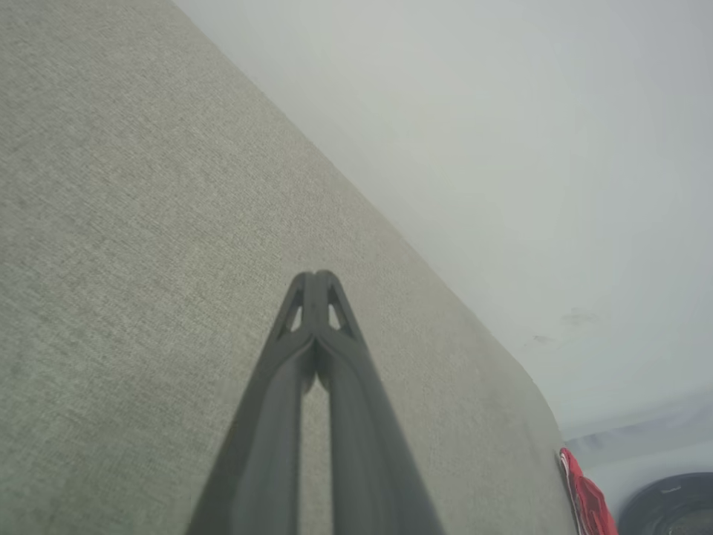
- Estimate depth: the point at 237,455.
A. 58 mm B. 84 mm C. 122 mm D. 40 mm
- A
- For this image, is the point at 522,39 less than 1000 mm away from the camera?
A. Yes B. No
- A
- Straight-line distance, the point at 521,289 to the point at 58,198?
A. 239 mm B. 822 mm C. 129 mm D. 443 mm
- B
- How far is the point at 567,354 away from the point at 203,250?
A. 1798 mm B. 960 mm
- B
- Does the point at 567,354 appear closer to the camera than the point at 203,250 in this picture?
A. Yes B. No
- B
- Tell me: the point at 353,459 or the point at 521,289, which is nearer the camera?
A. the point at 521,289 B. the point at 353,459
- B
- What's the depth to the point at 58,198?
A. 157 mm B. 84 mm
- A
